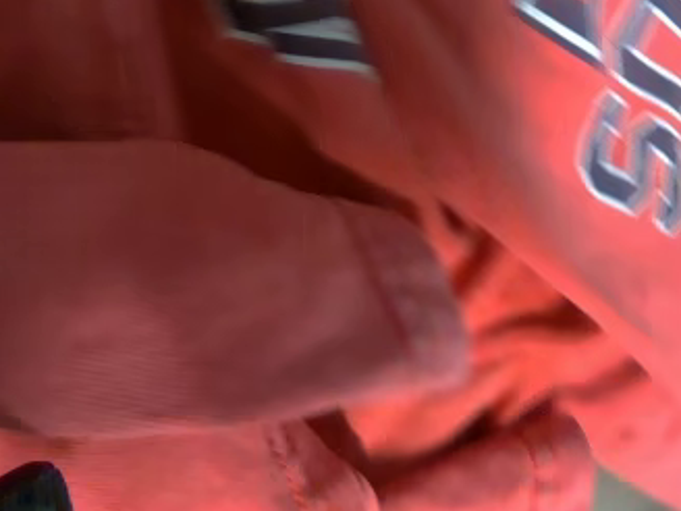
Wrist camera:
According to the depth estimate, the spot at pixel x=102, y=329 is 10.6 cm from the camera.
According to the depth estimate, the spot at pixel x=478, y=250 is 16.9 cm from the camera.
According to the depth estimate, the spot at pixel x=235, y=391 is 11.5 cm from the camera.
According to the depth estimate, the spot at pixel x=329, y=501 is 15.2 cm from the camera.
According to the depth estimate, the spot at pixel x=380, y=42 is 14.0 cm from the camera.
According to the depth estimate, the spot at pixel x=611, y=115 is 18.6 cm from the camera.
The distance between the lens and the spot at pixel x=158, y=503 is 13.9 cm.
